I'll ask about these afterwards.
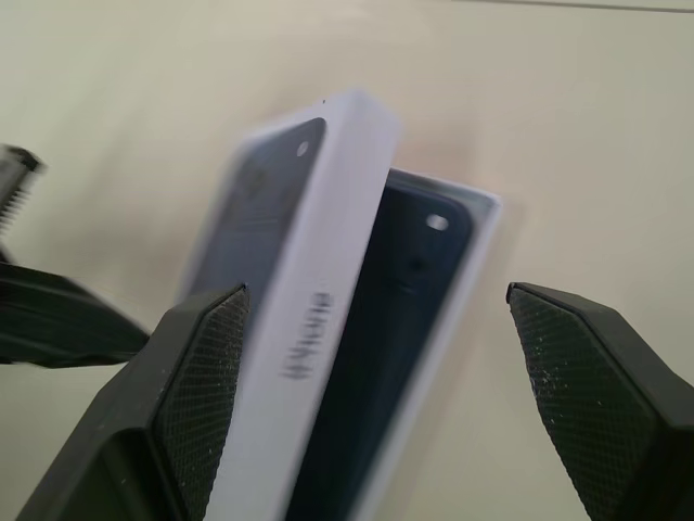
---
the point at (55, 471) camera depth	54 millimeters
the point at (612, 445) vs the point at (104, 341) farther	the point at (104, 341)
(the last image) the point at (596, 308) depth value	76 millimeters
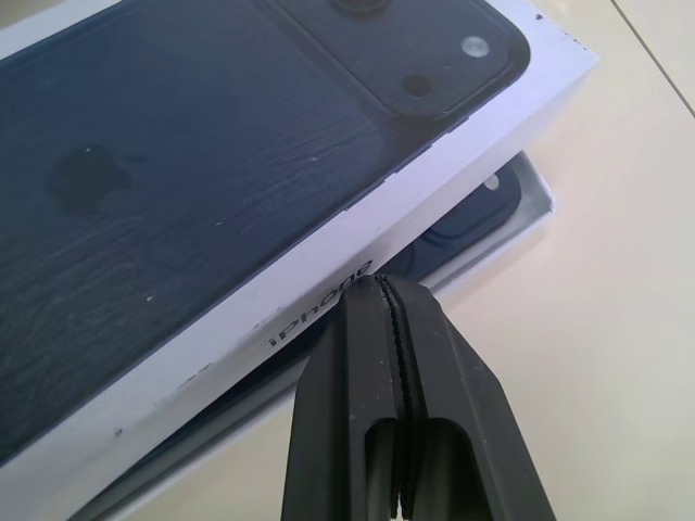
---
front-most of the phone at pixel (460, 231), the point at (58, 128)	the point at (58, 128)
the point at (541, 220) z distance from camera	148 millimeters
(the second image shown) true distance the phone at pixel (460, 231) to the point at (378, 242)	57 millimeters
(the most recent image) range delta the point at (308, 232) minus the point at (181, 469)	-24 millimeters
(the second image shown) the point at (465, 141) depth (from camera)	95 millimeters
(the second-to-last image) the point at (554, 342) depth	81 millimeters
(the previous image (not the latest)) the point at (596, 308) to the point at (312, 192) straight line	76 millimeters
